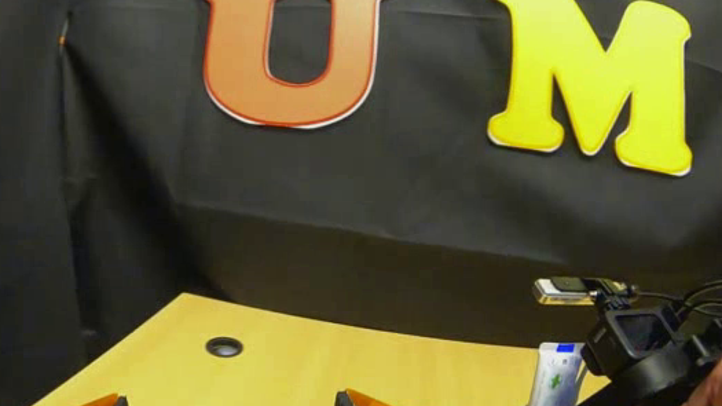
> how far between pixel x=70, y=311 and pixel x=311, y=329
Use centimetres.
42.3 cm
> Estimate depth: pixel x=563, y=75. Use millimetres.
554 mm
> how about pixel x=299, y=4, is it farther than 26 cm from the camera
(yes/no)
yes
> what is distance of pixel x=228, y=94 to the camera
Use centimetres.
59.5 cm
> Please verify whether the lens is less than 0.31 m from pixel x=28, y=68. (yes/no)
no
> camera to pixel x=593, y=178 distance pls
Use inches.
22.2 in
